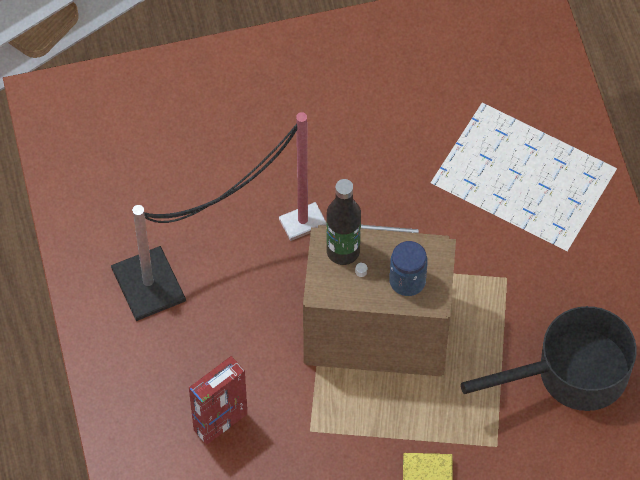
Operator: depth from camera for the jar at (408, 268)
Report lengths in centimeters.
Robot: approx. 414cm
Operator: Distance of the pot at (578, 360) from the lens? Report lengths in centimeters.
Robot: approx. 443cm
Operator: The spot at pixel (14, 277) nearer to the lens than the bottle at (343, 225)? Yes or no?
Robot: no
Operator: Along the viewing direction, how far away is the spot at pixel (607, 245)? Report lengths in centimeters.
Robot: approx. 455cm
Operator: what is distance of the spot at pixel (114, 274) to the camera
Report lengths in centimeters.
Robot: approx. 451cm
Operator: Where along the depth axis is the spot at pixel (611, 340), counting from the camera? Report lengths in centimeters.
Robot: approx. 445cm
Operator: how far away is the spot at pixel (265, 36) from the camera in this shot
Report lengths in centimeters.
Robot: approx. 477cm
